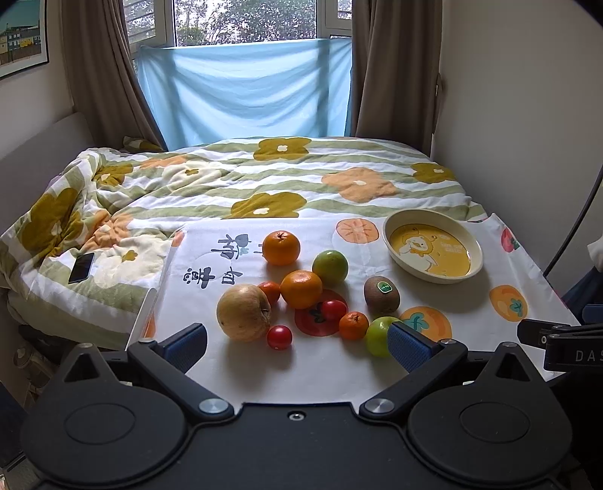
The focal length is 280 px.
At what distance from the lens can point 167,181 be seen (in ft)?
3.579

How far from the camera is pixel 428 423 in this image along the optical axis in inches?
2.02

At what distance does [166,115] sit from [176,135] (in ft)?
0.525

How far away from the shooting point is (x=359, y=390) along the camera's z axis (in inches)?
11.98

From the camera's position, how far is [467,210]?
35.46 inches

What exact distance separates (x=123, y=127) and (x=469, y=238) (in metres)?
1.933

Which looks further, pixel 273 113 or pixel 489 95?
pixel 273 113

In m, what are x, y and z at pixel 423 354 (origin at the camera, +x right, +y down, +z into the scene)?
(0.051, 0.038, 0.102)

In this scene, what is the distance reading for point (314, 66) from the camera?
1383mm

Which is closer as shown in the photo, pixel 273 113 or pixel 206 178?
pixel 206 178

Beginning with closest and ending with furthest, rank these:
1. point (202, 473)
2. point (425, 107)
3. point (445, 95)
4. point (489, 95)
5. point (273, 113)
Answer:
point (202, 473) → point (489, 95) → point (445, 95) → point (425, 107) → point (273, 113)

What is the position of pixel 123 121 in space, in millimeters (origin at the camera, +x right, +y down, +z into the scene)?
(-1111, -897, 1394)

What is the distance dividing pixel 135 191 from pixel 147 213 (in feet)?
0.606

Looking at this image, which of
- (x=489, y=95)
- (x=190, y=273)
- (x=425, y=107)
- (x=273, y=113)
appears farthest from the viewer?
(x=273, y=113)

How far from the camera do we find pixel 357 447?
4.8 centimetres

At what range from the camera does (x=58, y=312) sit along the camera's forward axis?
61.2 cm

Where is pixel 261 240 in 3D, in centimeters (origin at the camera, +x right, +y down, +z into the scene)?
(-6.4, -3.8, 51.3)

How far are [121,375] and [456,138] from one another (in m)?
1.622

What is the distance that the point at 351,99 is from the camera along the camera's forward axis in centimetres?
145.2

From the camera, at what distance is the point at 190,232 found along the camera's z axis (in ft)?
1.749

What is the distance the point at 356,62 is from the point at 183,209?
1.245 meters

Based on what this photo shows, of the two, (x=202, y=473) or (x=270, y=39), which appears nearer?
(x=202, y=473)

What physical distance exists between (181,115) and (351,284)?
1645 mm
